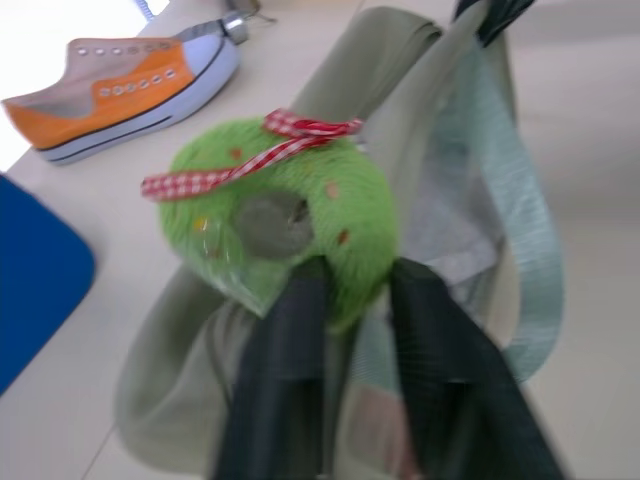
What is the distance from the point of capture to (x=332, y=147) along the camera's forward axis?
104mm

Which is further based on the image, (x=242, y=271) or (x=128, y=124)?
(x=128, y=124)

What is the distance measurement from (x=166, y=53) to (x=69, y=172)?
0.596ft

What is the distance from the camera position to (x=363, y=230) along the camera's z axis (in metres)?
0.093

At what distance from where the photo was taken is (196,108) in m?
0.449

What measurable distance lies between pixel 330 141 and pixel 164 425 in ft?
0.282

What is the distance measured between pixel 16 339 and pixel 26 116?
285mm

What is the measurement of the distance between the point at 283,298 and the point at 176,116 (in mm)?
428

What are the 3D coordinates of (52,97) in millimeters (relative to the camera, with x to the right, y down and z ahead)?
(-317, -170, 462)

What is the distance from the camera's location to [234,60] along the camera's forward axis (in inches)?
18.04

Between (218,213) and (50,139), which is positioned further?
(50,139)

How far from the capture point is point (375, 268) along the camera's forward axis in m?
0.094

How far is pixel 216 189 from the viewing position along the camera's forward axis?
4.12 inches

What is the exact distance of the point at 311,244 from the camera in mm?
102

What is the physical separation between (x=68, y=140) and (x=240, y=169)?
1.494 feet

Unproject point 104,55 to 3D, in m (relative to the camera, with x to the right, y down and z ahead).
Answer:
(-0.250, -0.215, 0.453)

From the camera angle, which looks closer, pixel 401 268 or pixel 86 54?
pixel 401 268

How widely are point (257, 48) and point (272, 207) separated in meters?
0.463

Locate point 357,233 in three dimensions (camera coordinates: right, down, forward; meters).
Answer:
(0.009, -0.002, 0.093)

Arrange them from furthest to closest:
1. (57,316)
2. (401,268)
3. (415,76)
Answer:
(57,316)
(415,76)
(401,268)

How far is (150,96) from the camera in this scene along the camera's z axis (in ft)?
1.460

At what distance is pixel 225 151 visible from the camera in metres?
0.106

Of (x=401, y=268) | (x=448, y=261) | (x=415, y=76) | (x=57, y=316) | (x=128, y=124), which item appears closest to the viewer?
(x=401, y=268)
